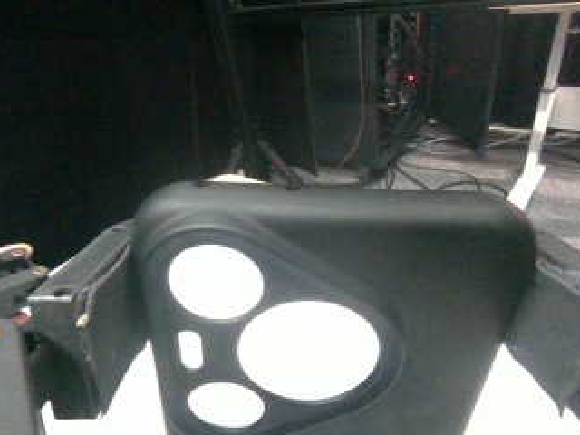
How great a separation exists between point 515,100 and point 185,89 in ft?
4.753

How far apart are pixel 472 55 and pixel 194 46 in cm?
105.5

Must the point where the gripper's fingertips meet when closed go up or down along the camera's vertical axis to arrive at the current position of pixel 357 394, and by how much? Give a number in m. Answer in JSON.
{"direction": "down", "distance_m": 0.032}

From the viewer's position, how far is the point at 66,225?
1.089 meters

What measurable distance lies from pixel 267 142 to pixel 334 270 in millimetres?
1596

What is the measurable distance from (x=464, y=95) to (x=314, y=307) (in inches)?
70.69

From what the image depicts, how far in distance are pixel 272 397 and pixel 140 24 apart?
1.302 m

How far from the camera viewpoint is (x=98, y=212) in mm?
1176

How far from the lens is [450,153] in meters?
1.890

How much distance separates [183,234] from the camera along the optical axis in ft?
0.234

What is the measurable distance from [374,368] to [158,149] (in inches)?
53.50

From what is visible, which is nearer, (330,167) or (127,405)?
(127,405)

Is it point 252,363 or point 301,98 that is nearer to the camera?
point 252,363

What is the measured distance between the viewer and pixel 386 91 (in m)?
1.769

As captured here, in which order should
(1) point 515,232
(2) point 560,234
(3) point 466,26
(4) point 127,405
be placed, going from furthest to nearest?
(3) point 466,26, (2) point 560,234, (4) point 127,405, (1) point 515,232

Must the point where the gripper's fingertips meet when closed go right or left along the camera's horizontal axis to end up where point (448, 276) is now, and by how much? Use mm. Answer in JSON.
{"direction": "right", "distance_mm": 25}

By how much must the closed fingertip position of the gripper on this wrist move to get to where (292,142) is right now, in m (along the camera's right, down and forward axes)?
(0.004, -0.306, 1.458)

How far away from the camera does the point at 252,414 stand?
89 millimetres

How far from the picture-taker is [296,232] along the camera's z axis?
0.072 m

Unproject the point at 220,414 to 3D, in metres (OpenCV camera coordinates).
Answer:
(-0.016, 0.045, 0.089)

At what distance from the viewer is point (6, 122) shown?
34.89 inches

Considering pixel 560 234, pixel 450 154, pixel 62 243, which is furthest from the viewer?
pixel 450 154

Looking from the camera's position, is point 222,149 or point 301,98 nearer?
point 301,98

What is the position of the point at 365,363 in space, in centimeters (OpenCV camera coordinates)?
(1.6, 3.1, 8.4)

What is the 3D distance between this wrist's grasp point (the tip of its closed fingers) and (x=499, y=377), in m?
0.283

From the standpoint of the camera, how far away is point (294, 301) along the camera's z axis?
7.7 cm

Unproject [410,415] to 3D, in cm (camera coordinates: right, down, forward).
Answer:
(2.7, 4.5, 9.0)
